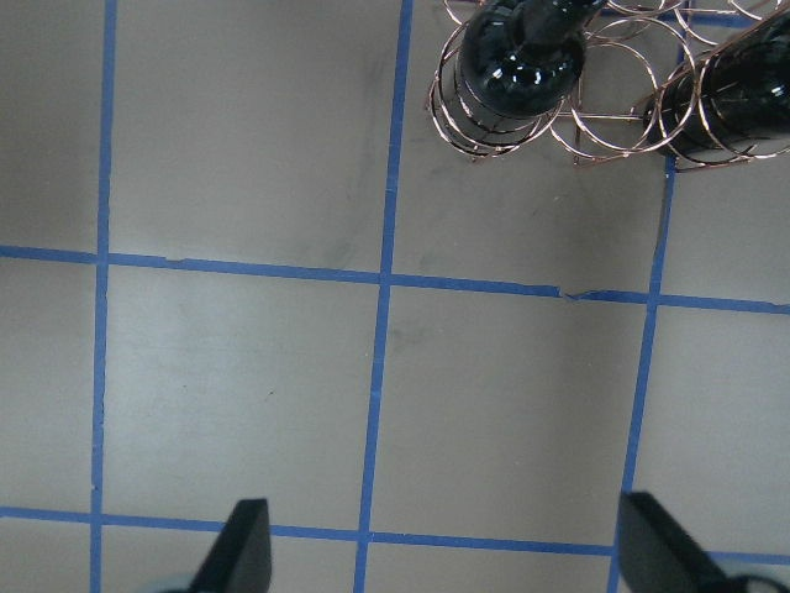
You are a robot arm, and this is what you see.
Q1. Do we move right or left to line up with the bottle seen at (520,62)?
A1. Going by the photo, right.

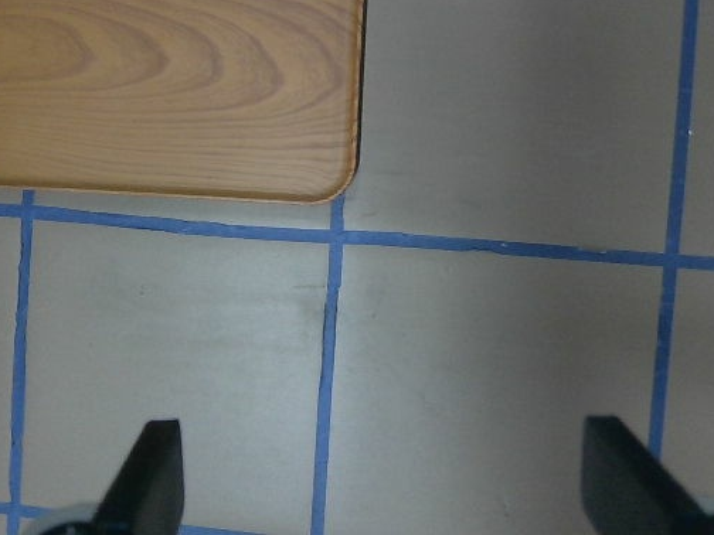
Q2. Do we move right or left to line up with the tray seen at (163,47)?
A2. Going by the photo, left.

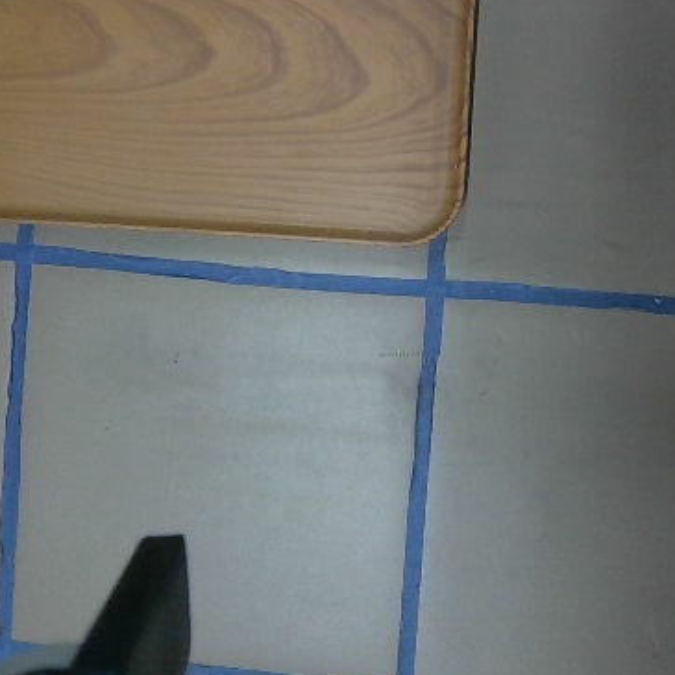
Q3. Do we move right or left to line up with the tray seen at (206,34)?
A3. Going by the photo, left.

